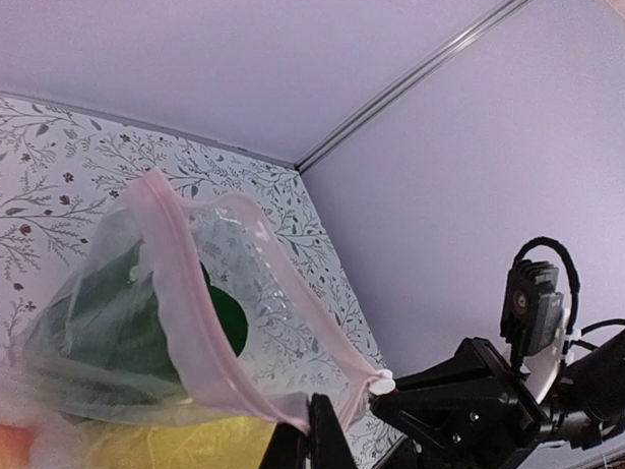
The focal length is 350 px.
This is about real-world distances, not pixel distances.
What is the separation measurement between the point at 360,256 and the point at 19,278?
74.0cm

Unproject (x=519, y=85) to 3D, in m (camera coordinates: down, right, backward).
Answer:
(-0.337, 0.474, -0.645)

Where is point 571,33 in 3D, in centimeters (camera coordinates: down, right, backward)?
(-46.7, 60.8, -55.8)

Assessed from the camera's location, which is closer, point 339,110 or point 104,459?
point 104,459

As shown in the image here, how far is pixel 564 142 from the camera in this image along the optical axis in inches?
23.25

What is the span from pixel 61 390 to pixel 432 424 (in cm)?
28.9

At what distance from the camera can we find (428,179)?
779 millimetres

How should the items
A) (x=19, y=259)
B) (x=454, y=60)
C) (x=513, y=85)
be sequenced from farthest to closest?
(x=454, y=60) → (x=513, y=85) → (x=19, y=259)

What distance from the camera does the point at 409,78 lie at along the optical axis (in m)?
0.79

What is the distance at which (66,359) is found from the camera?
22.6cm

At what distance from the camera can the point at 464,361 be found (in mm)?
207

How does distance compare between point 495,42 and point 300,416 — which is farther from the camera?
point 495,42

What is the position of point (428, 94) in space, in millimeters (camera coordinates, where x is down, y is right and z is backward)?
(-346, 287, -779)

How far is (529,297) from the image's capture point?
16.9 cm

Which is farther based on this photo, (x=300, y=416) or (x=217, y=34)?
(x=217, y=34)

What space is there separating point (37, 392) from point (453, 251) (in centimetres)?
77.0

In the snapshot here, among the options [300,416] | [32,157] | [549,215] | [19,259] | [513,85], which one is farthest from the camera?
[513,85]

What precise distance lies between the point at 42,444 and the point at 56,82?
19.78 inches

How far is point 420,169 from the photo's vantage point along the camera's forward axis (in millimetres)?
792

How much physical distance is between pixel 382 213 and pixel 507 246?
31.5cm

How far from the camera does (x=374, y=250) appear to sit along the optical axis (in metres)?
0.86

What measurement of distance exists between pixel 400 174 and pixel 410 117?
148mm

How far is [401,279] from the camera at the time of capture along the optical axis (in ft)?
2.65
